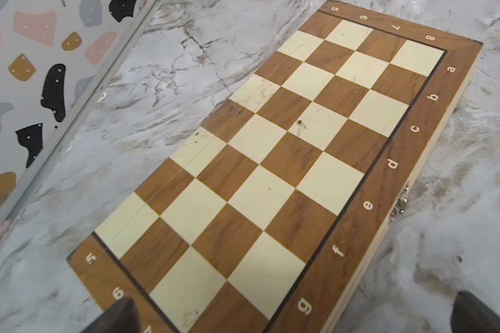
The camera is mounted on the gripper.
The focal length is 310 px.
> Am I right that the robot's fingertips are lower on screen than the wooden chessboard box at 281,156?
Yes.
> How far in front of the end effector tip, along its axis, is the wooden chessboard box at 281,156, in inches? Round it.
About 3 in.
